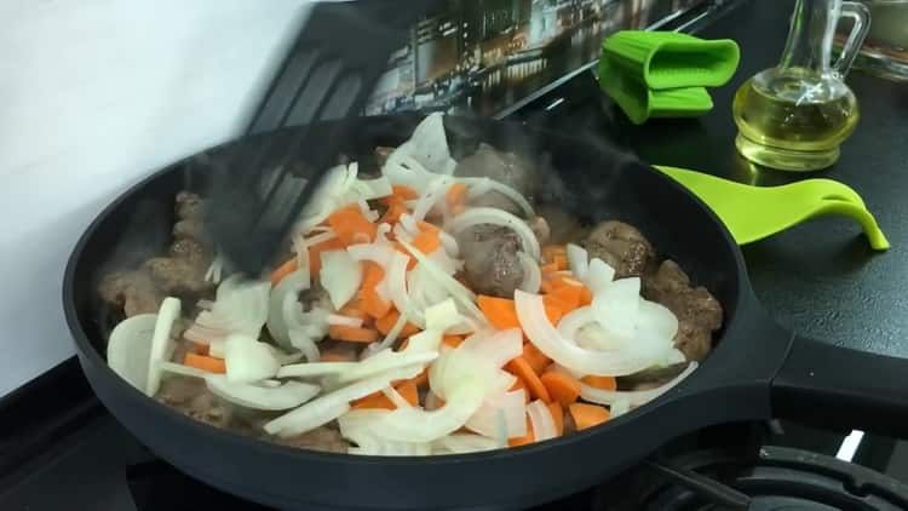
Prompt: Which lies at the greater depth: the green silicone oven mitt at x=672, y=58 or the diced carrot at x=385, y=401? Reply in plain English.
Response: The green silicone oven mitt is further.

Prompt: Would you mind estimating how wide the sliced onion at x=331, y=405 is? Reply in plain English.
Response: Best guess: 11 mm.

Prompt: real length of the diced carrot at x=385, y=401? Reply in plain English.
Response: Approximately 31 mm.

Prompt: Does the cooked liver piece at x=492, y=259 fit in 50 mm of space side to side? True or false?
Response: true

Prompt: camera to the sliced onion at x=331, y=405 distance pls
Reply in plain English.
Response: Approximately 652 mm.

Prompt: Tell me the distance from the viewpoint to the cooked liver piece at x=492, y=259. Reply in plain English.
Response: The cooked liver piece at x=492, y=259 sits about 726 mm away.

